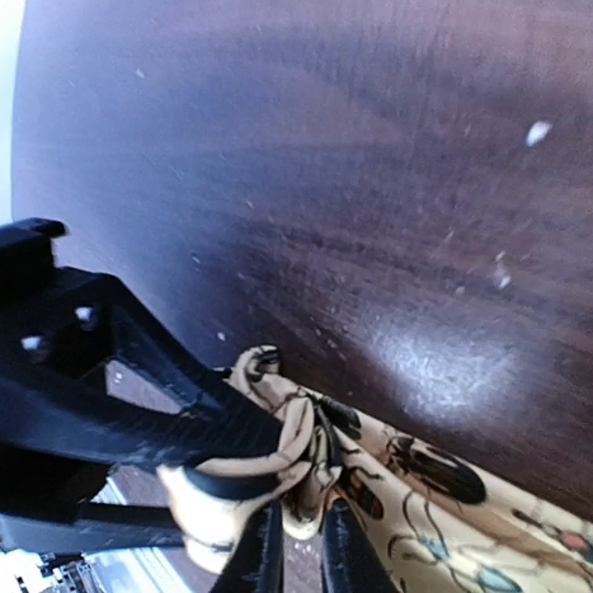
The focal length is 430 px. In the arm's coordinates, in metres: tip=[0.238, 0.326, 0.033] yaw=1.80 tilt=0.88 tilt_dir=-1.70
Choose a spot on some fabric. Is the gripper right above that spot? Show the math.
Fabric: at (447, 526)
Where the gripper would land: (314, 509)
Offset right in the image ≈ 0.032 m
Offset up in the image ≈ 0.007 m (measured in the arm's xy plane; from this camera angle, the point appears below the landing spot)
Image right, in the arm's axes = (cos(yaw), sin(yaw)) = (cos(1.80), sin(1.80)) = (-0.227, 0.974)
Image up, in the arm's axes = (-sin(yaw), cos(yaw)) = (-0.974, -0.227)
Move = offset right * image right + offset up * image up = 0.032 * (-0.227, 0.974) + 0.007 * (-0.974, -0.227) = (-0.014, 0.030) m
Goal = tip + move = (0.238, 0.326) + (-0.014, 0.030) = (0.224, 0.356) m
Length of the move = sqrt((-0.014)^2 + 0.030^2) = 0.033 m
Lined up (within 0.02 m)? 0.033 >= 0.02, so no
